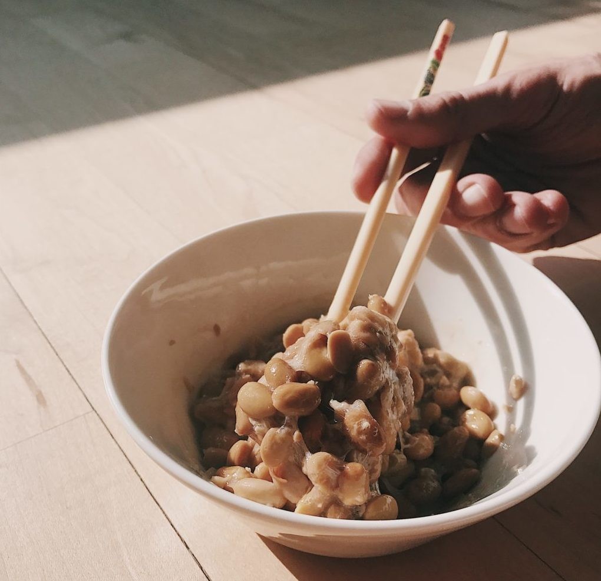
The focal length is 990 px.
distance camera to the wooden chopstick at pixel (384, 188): 36.4 cm
